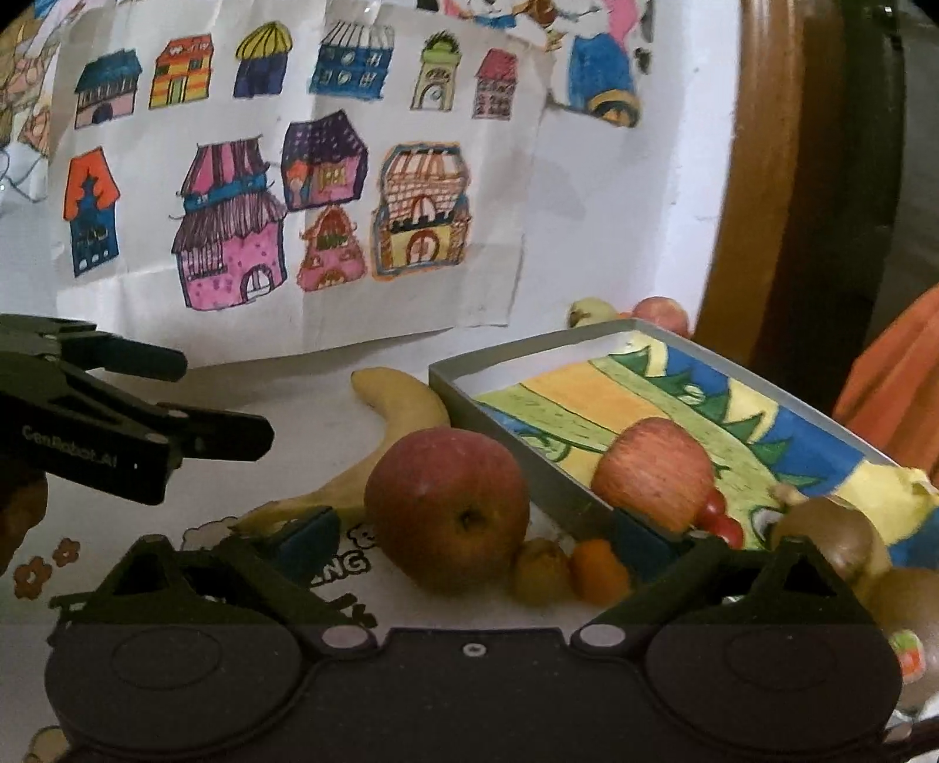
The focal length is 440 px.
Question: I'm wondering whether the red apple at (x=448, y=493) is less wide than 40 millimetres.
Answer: No

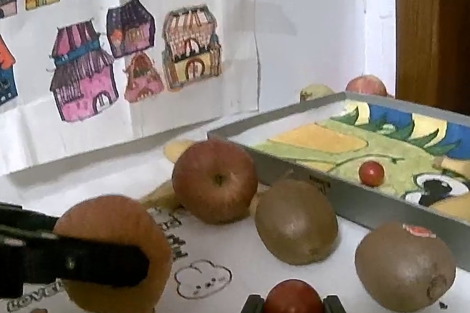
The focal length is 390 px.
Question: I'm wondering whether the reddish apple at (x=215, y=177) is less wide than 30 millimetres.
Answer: No

